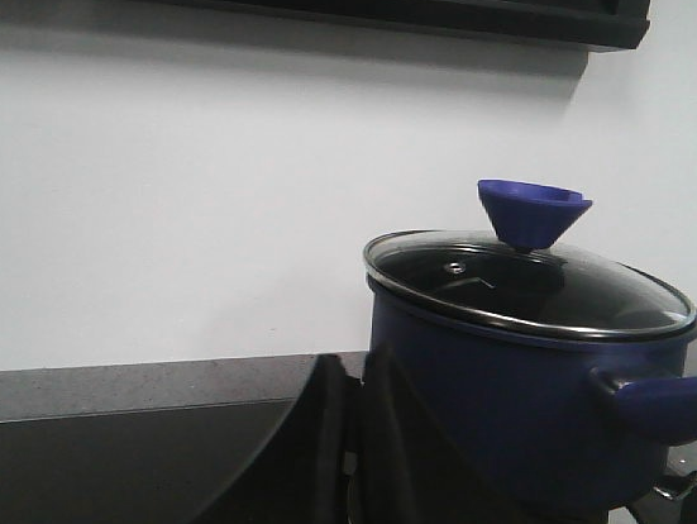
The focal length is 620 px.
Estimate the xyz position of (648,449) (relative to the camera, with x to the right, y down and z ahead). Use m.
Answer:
(0.130, 0.081, 0.278)

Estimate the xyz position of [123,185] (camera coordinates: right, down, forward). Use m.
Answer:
(-0.186, -0.064, 0.518)

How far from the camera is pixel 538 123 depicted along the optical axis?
61.1cm

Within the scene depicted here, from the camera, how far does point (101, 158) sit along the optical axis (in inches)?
19.99

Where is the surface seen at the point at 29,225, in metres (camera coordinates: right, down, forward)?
(-0.255, -0.029, 0.505)

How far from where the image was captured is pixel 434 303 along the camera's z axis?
276 millimetres

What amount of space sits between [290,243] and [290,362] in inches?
4.30

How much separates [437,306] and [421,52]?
0.360 m

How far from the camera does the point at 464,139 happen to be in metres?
0.595

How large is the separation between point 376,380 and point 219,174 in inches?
18.21

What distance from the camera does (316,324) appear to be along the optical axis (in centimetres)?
60.2

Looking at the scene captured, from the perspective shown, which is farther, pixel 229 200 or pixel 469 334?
pixel 229 200

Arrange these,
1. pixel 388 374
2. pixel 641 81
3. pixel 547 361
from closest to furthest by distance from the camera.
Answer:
pixel 388 374
pixel 547 361
pixel 641 81

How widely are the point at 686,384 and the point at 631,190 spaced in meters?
0.471

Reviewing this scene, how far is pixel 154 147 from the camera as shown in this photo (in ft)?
1.697

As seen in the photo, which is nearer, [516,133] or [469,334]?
[469,334]

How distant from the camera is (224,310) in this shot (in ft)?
1.876

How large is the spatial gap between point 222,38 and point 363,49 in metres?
0.125

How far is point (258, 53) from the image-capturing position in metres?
0.524

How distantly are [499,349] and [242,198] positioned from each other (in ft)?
1.104

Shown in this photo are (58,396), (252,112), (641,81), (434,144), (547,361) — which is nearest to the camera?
(547,361)

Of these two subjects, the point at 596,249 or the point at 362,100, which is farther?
the point at 596,249

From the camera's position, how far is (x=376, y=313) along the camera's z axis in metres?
0.329
